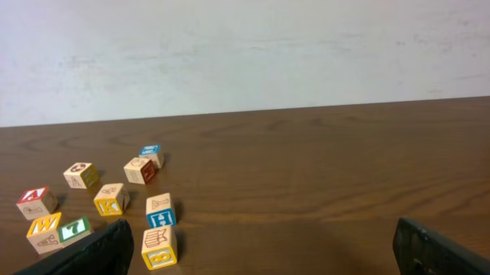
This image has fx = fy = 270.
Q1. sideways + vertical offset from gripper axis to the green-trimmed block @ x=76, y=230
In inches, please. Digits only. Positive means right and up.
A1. (-8.0, -5.4)

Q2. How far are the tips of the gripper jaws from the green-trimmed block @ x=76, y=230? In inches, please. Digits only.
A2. 11.4

